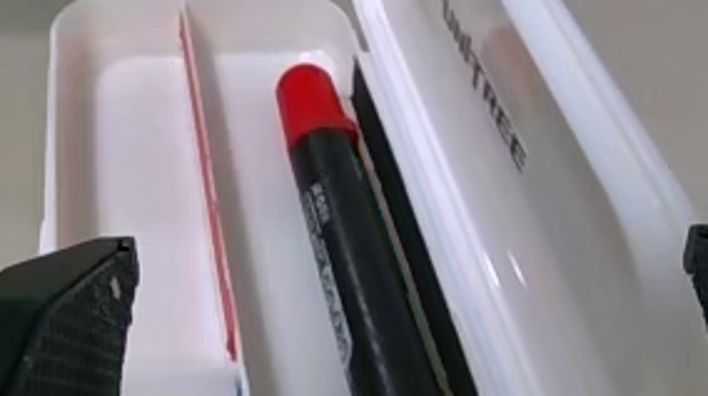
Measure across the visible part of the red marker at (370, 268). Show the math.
Actual size: about 1.9 cm
Opposite edges: (323, 281), (400, 261)
Size in pixels = sqrt((400 - 323)^2 + (281 - 261)^2) = 80 px
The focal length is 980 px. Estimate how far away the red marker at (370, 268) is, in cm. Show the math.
Distance from the camera = focal length * actual size / size in pixels = 980 * 1.9 / 80 = 23.3 cm
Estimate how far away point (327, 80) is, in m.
0.276
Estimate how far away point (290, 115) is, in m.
0.264
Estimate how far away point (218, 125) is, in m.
0.272
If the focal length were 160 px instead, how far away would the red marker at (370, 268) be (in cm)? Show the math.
Distance from the camera = focal length * actual size / size in pixels = 160 * 1.9 / 80 = 3.8 cm
